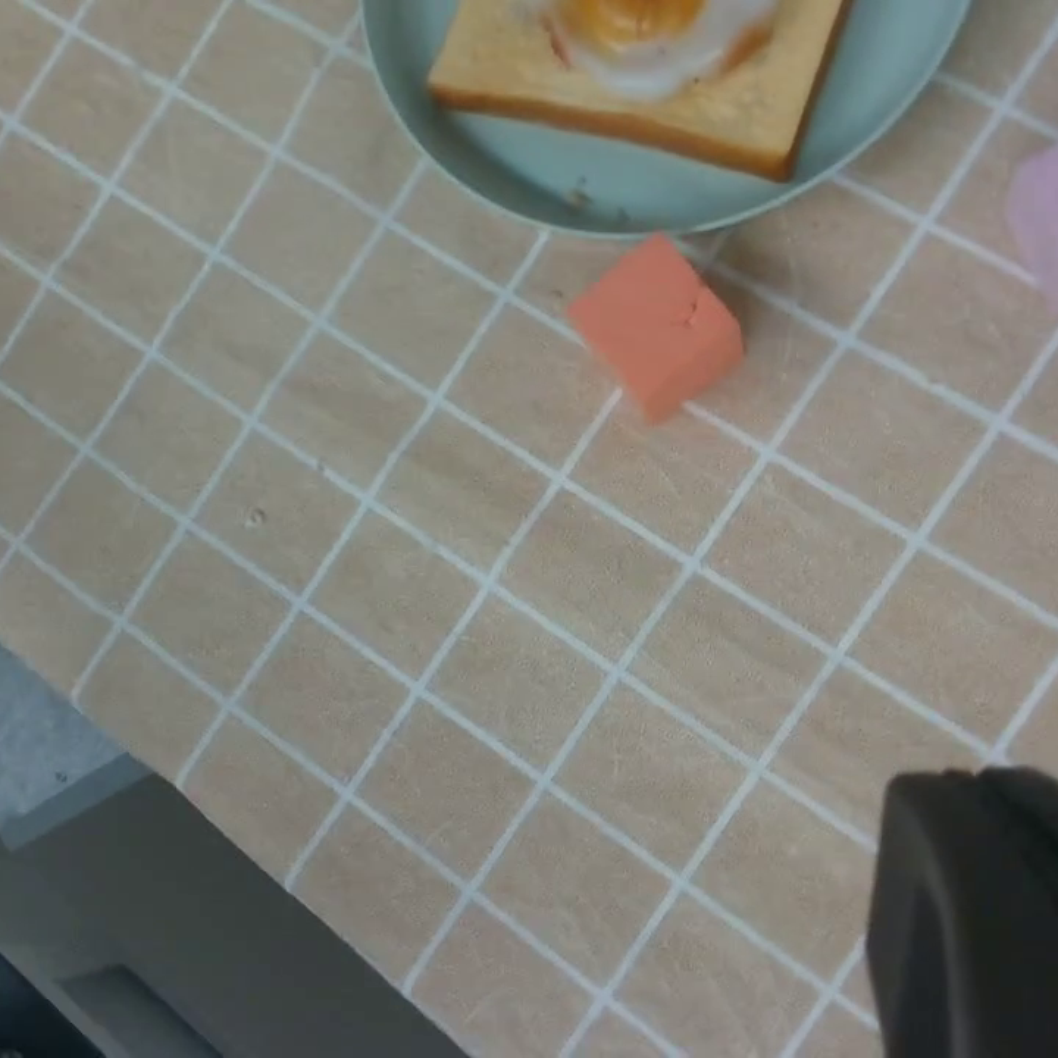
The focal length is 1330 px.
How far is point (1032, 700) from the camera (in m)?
0.377
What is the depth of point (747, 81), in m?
0.398
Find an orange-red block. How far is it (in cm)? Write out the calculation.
Pixel: (654, 328)
Endpoints: (610, 269), (708, 389)
Apparent size = sqrt((708 - 610)^2 + (389 - 269)^2) = 155 px
Real size: about 4.7 cm
Depth = focal length * real size / apparent size = 1330 * 4.7 / 155 = 40.3 cm
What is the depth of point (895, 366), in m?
0.400
